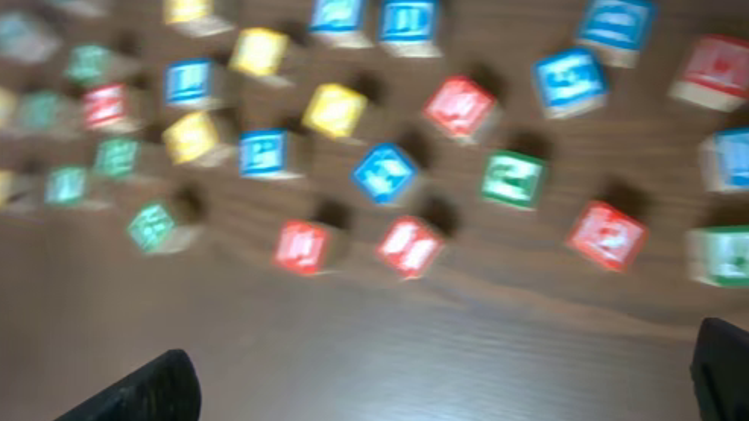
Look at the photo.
Which way — left or right — should the gripper slide to line up with the blue cube at column 570, row 82?
Right

Say the red-lettered cube at column 606, row 236 slides left. Does it end up farther from the gripper?
No

The blue cube at column 570, row 82 is the goal: which vertical direction on screen gets the red-lettered cube at column 606, row 236 there?
Up

